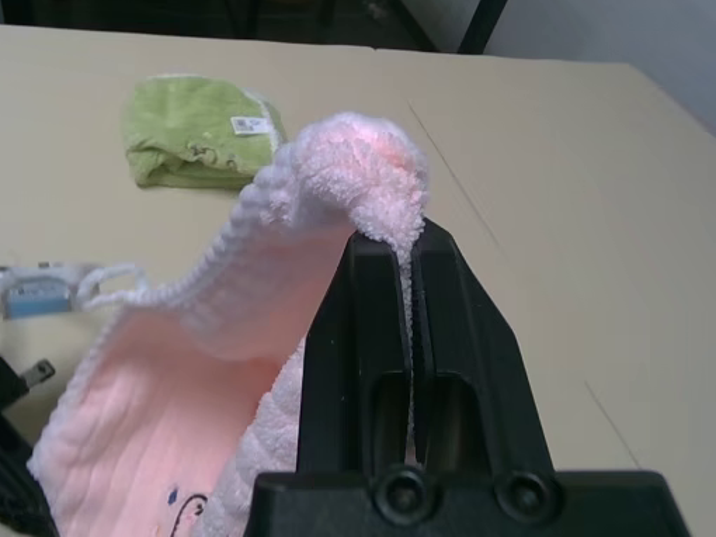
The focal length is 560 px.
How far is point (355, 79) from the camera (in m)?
0.735
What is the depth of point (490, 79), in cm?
84.7
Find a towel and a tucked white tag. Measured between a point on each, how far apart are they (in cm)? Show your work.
Towel: pixel (195, 132), depth ≈ 50.5 cm
Tucked white tag: pixel (244, 125), depth ≈ 53.4 cm
Gap across the image ≈ 4.1 cm
Depth gap = 53.4 - 50.5 = 2.9 cm
Total distance = √(gap across the image² + depth gap²) = √(4.1² + 2.9²) = 5.0 cm
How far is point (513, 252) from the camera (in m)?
0.572
